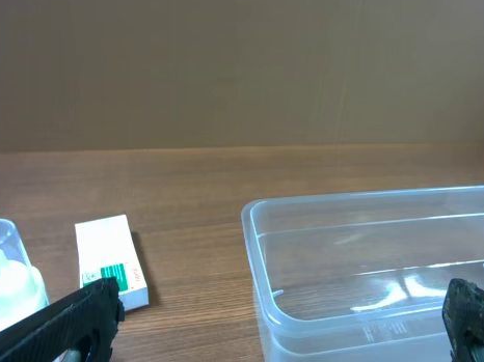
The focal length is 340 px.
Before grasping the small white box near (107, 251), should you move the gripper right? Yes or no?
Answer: no
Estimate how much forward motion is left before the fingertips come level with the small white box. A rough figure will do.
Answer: approximately 184 millimetres
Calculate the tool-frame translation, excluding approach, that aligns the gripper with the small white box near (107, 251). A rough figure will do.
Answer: left 169 millimetres / down 133 millimetres
